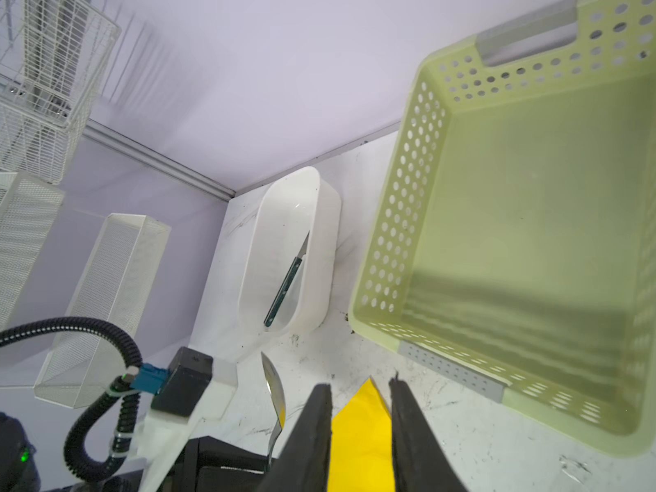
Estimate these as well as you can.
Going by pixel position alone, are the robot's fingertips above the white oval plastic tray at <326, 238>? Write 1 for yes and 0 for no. 0
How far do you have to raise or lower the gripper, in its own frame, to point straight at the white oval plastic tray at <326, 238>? down 3.8 inches
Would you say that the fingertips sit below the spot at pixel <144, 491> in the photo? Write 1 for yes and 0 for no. 0
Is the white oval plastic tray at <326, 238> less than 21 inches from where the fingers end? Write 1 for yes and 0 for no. 1
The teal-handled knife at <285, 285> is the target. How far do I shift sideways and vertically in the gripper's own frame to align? left 4.4 inches, then down 7.1 inches
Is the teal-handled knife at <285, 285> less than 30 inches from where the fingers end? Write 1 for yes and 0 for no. 1
